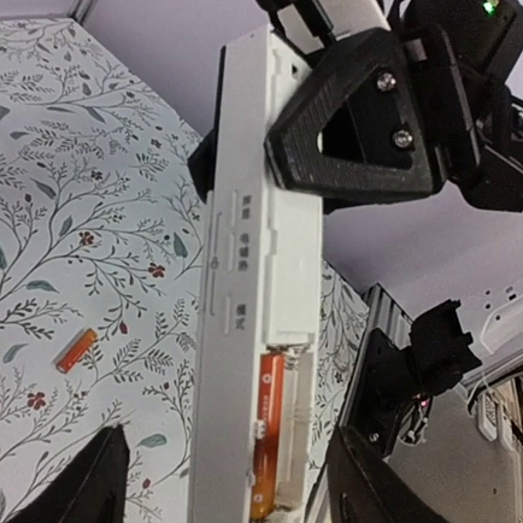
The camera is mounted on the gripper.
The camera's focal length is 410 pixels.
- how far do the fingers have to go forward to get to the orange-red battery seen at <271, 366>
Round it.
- 0.01 meters
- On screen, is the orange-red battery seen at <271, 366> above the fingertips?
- Yes
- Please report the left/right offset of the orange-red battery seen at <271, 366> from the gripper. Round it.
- Right: 0.01 meters
